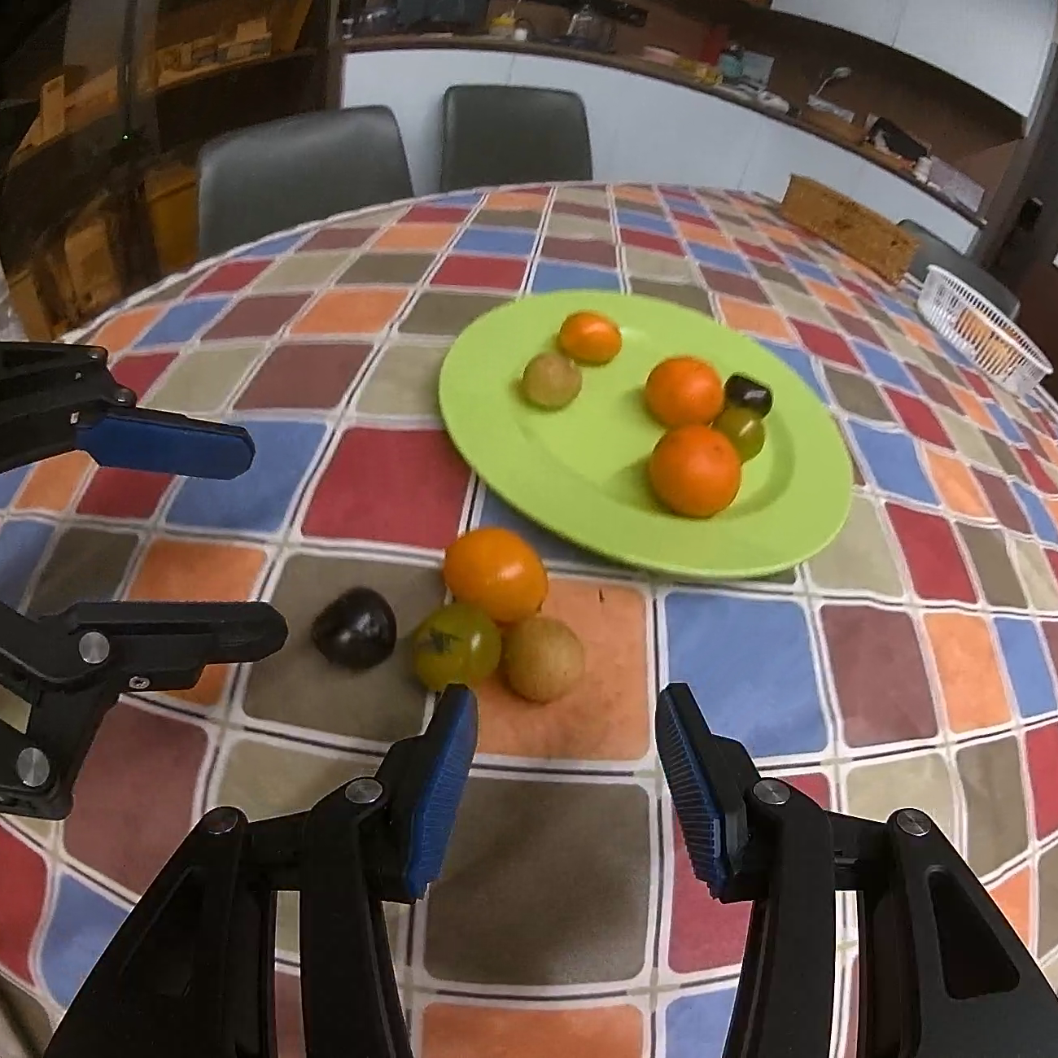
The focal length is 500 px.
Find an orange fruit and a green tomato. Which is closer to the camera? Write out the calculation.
Orange fruit: at (692, 465), depth ≈ 19.5 cm
Green tomato: at (457, 640), depth ≈ 14.7 cm
Comparison: 14.7 < 19.5
Answer: green tomato
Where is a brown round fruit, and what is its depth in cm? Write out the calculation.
Location: (543, 659)
Opposite edges: (518, 623), (564, 693)
Size in pixels = √((564 - 518)² + (693 - 623)²) = 84 px
Real size ≈ 2.7 cm
Depth = focal length · real size / size in pixels = 500 · 2.7 / 84 = 16.1 cm
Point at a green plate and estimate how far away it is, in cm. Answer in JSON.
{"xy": [570, 468], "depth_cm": 22.0}
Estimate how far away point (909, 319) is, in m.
0.52
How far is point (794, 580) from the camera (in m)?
0.21
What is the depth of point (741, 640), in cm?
19.2
